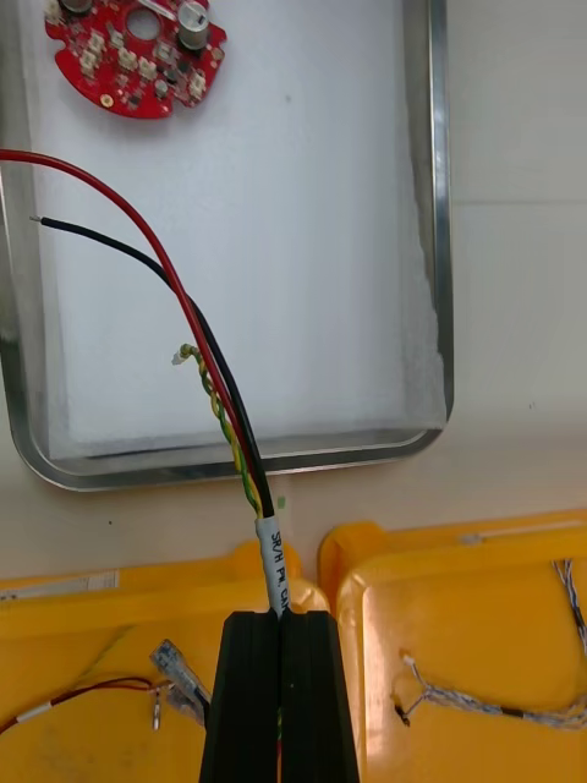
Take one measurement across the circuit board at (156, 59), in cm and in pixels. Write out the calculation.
True size ≈ 9.0 cm
Edges: (55, 59), (223, 59)
Size in the image = 223 − 55 = 168 px
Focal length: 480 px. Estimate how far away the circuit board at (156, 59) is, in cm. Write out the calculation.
Distance = focal length × true size / size in the image = 480 × 9.0 / 168 = 25.7 cm
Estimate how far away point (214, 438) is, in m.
0.305
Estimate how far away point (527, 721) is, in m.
0.372
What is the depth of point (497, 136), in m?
0.313
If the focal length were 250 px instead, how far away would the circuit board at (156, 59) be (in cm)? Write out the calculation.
Distance = focal length × true size / size in the image = 250 × 9.0 / 168 = 13.4 cm
